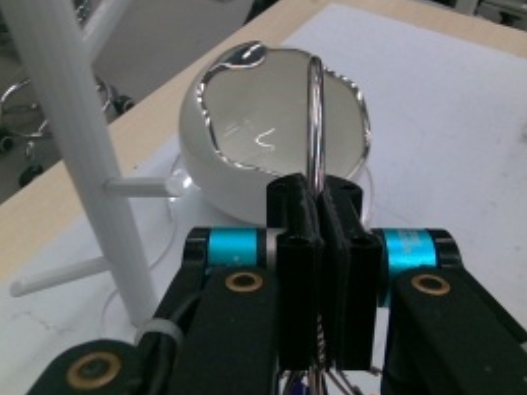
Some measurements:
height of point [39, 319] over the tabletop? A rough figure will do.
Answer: 0 cm
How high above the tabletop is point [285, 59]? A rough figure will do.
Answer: 10 cm
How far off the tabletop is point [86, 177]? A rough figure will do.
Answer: 14 cm
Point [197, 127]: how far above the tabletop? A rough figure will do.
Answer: 10 cm
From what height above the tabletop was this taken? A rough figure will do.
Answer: 27 cm
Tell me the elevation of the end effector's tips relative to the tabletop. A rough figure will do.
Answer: 18 cm
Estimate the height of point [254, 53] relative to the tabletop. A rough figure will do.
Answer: 12 cm
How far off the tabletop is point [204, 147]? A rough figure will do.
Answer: 9 cm
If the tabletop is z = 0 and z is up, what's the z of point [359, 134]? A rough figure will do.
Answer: 7 cm
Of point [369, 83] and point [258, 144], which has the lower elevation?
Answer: point [369, 83]
